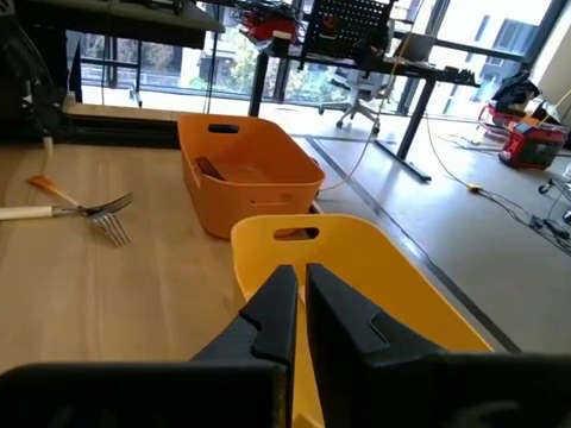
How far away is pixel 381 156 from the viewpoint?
11.297ft

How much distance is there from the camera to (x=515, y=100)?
15.222ft

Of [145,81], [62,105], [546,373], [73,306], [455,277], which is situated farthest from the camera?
[145,81]

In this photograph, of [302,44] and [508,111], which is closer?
[302,44]

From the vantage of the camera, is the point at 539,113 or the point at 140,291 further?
the point at 539,113

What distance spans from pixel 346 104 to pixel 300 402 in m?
3.756

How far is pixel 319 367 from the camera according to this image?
0.085m

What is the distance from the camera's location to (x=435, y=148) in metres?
3.949

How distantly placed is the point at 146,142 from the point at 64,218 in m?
0.223

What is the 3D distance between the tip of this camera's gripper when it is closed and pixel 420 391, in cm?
6.8

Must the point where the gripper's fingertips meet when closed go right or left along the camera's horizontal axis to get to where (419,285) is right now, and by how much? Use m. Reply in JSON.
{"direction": "right", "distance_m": 0.103}

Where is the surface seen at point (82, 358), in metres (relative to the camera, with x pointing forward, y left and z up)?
(0.270, 0.148, -0.106)

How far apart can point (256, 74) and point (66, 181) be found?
7.356ft

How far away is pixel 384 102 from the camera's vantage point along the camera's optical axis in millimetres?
3801

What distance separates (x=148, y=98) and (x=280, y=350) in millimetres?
3556

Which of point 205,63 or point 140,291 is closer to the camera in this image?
point 140,291

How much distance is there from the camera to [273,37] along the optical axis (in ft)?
7.553

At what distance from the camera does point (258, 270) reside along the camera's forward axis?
0.357 meters

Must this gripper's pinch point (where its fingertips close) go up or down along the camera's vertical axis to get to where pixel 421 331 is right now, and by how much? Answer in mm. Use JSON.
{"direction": "down", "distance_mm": 75}

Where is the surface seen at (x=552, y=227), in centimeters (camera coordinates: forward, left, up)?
(288.1, -193.2, -10.0)

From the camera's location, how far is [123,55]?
3154 mm

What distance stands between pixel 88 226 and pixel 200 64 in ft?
10.851

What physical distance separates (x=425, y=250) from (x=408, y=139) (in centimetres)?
142.5

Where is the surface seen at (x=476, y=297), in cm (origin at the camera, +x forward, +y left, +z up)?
(196.2, -94.7, -41.9)

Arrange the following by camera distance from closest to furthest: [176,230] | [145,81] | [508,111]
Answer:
1. [176,230]
2. [145,81]
3. [508,111]

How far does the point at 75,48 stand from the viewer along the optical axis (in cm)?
102.7

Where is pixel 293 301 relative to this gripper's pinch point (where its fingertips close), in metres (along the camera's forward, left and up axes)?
(-0.030, 0.003, 0.001)
